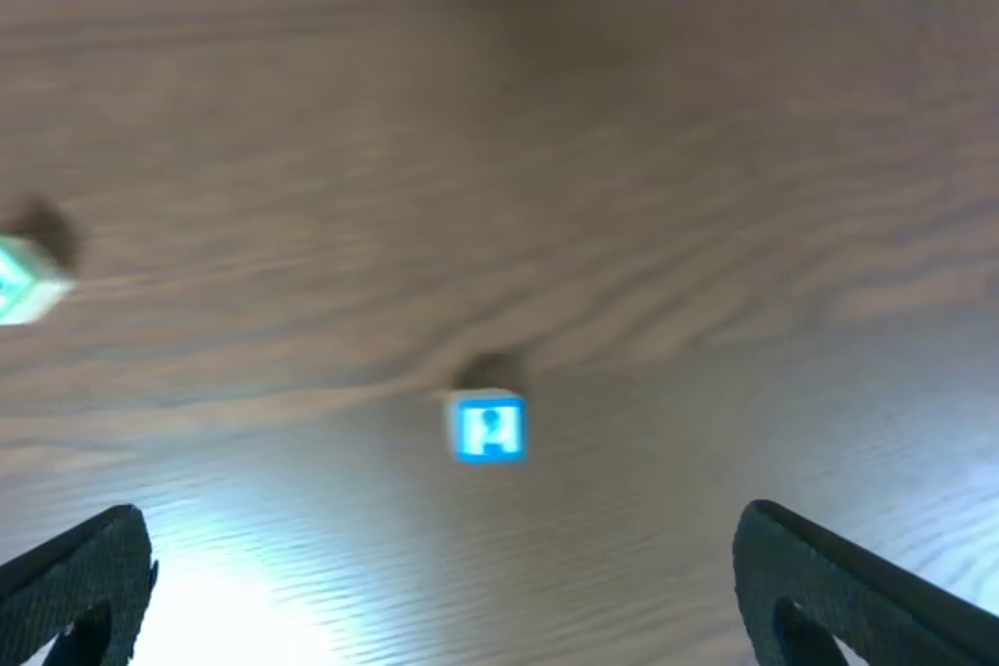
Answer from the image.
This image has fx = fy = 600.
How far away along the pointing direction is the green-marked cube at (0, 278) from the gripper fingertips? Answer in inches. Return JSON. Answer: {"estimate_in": 6.6}
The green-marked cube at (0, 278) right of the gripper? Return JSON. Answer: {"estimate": false}
